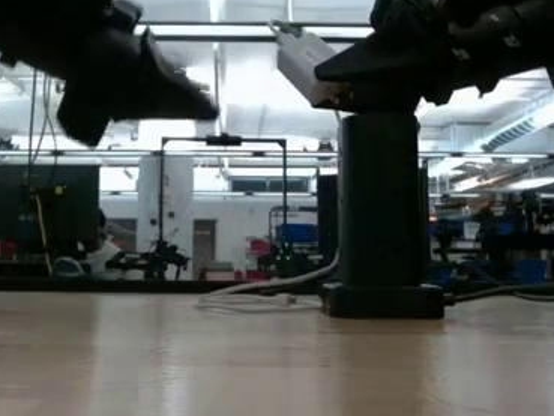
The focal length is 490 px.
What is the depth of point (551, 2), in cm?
36.7
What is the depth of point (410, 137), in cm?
41.3
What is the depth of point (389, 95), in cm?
38.3
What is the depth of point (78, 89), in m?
0.261
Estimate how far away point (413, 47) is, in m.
0.340
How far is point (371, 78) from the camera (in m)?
0.351
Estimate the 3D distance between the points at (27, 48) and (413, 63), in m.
0.255
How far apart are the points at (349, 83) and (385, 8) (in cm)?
10.3
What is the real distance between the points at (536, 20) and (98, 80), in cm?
32.1
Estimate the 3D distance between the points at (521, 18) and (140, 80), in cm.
28.2
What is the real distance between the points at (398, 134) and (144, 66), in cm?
24.3
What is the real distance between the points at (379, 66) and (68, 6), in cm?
21.1
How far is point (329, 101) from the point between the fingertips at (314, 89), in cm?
1.5
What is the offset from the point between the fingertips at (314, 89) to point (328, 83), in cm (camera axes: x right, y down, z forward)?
0.8, -0.1, -1.4
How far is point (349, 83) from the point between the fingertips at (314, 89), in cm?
2.7
